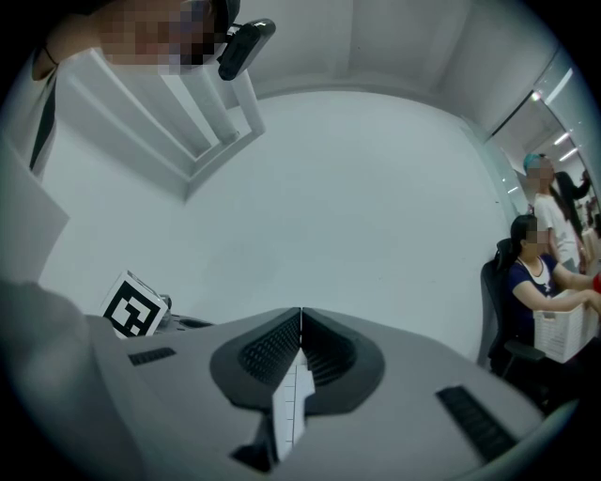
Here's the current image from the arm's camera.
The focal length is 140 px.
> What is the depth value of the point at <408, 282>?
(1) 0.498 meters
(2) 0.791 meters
1
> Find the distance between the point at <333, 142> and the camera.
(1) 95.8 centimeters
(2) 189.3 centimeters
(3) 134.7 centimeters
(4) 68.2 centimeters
4
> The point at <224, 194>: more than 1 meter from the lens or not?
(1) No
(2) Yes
1
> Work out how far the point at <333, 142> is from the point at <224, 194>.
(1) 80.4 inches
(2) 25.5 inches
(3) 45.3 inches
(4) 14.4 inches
2
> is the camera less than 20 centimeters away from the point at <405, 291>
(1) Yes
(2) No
2
